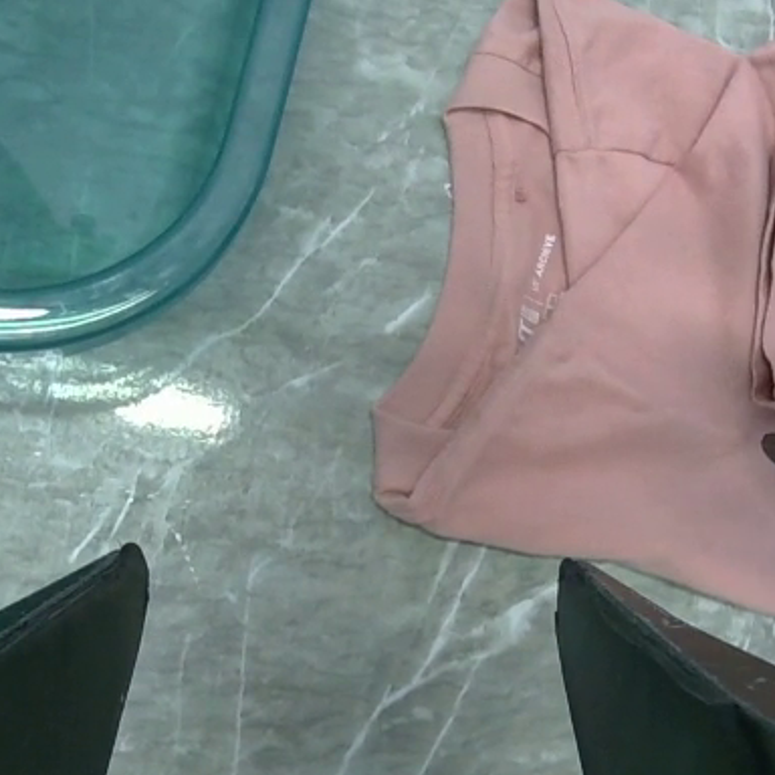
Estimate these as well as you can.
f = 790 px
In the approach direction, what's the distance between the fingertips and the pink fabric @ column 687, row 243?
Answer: 22.4 cm
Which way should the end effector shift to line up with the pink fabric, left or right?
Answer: right
